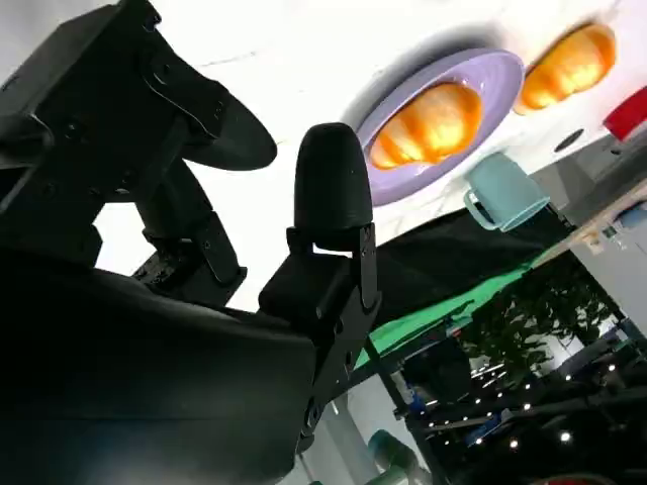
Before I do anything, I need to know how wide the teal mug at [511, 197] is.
0.092 m
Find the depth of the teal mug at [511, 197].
0.543 m
